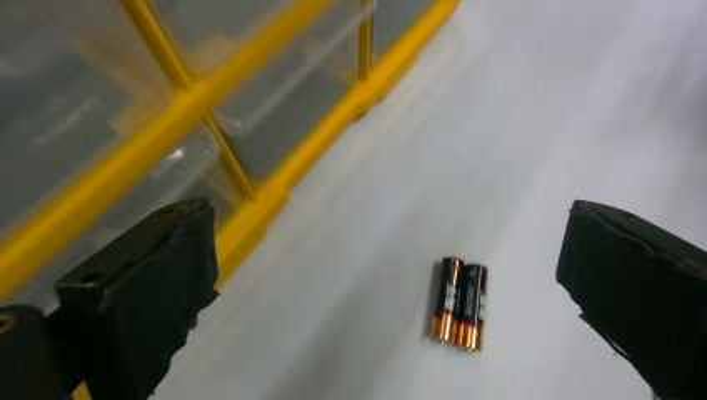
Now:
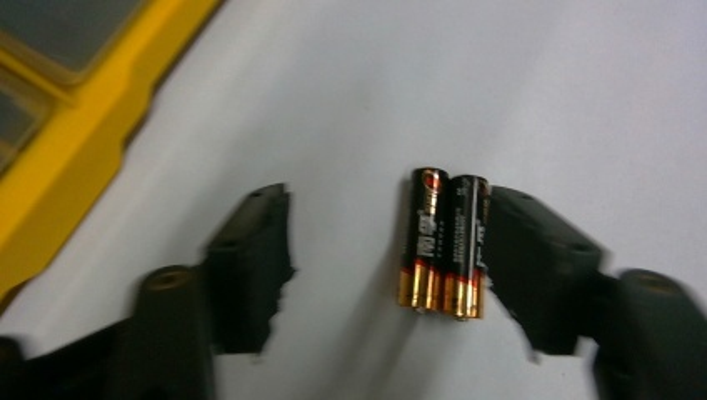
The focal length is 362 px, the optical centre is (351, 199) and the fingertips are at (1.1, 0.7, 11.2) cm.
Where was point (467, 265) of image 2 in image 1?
[473, 317]
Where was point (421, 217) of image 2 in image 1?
[447, 286]
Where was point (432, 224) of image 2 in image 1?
[454, 290]
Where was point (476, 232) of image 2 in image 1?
[479, 298]
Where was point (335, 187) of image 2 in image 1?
[394, 263]
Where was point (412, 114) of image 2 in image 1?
[444, 224]
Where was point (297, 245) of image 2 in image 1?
[369, 296]
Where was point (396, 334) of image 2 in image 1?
[427, 356]
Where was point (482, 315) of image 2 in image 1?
[481, 349]
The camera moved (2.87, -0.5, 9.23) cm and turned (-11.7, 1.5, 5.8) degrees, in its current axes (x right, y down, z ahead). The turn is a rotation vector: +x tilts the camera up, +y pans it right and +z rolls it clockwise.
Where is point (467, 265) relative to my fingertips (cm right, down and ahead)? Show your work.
Same point in image 1: (473, 317)
Lens distortion: small
Corrected for the turn = (473, 317) rotated by (11.7, -1.5, -5.8) degrees = (465, 227)
Parallax in y = 227 - 265 = -38 px
Pixels from centre = 227 - 199 = 28 px
Depth = (focal length * move down - pixels from centre * move ahead) / parallax = (362 * (-0.5) - 28 * 9.23) / (-38) = (-181 - 258.44) / (-38) = -439.44 / (-38) = 11.6 cm
Right of the camera = (x - centre x) * depth / focal length = (467 - 351) * 11.6 / 362 = 3.7 cm
Down from the camera = (y - centre y) * depth / focal length = (265 - 199) * 11.6 / 362 = 2.1 cm
Offset = (right, down, depth) - fingertips = (3.7, 2.1, 11.6) - (1.1, 0.7, 11.2) = (2.6, 1.4, 0.4) cm
Would the fingertips close on that exact spot? maybe
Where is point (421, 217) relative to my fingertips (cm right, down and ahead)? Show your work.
Same point in image 1: (447, 286)
Lens distortion: small
Corrected for the turn = (447, 286) rotated by (11.7, -1.5, -5.8) degrees = (439, 201)
Parallax in x = 439 - 421 = 18 px
Pixels from centre = 439 - 351 = 88 px
Depth = (focal length * move right - pixels from centre * move ahead) / parallax = (362 * 2.87 - 88 * 9.23) / 18 = (1038.94 - 812.24) / 18 = 226.7 / 18 = 12.6 cm
Right of the camera = (x - centre x) * depth / focal length = (421 - 351) * 12.6 / 362 = 2.4 cm
Down from the camera = (y - centre y) * depth / focal length = (217 - 199) * 12.6 / 362 = 0.6 cm
Offset = (right, down, depth) - fingertips = (2.4, 0.6, 12.6) - (1.1, 0.7, 11.2) = (1.3, -0.1, 1.4) cm
Would the fingertips close on that exact spot? maybe
